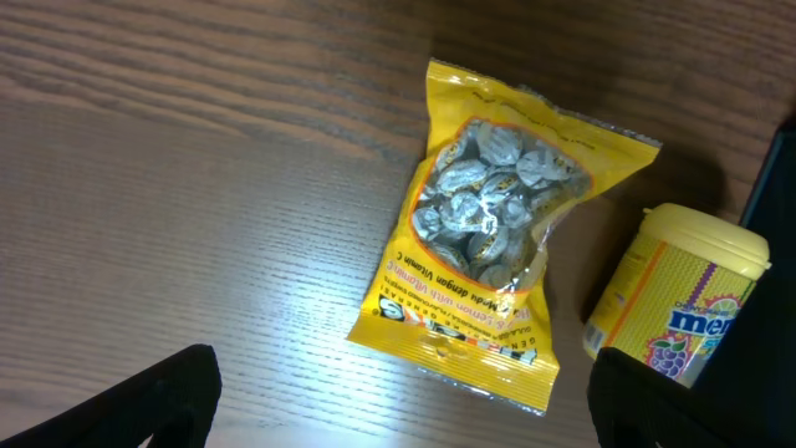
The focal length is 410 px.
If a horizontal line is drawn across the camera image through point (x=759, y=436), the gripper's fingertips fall above it.
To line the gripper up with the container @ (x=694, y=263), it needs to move 5 in right.
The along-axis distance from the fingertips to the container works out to 4 in.
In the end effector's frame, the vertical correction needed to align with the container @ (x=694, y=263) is 1 in down.
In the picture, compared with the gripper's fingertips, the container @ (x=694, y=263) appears higher.
